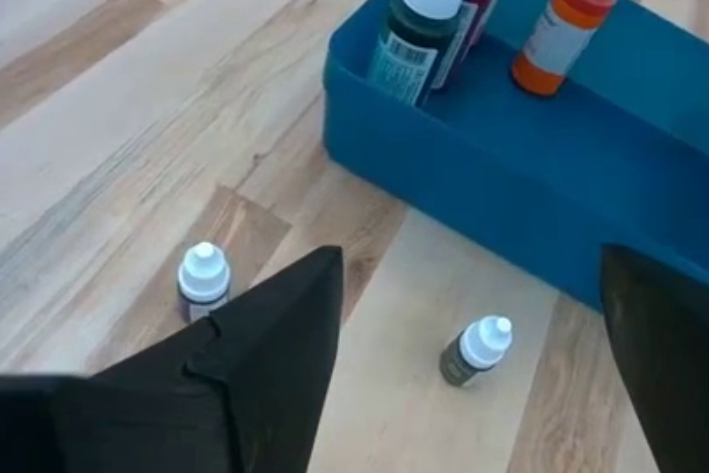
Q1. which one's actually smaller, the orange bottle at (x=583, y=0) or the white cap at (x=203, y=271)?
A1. the white cap

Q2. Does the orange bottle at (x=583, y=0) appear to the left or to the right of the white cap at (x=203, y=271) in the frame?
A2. right

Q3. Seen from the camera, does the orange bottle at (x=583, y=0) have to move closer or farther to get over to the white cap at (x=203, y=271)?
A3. closer

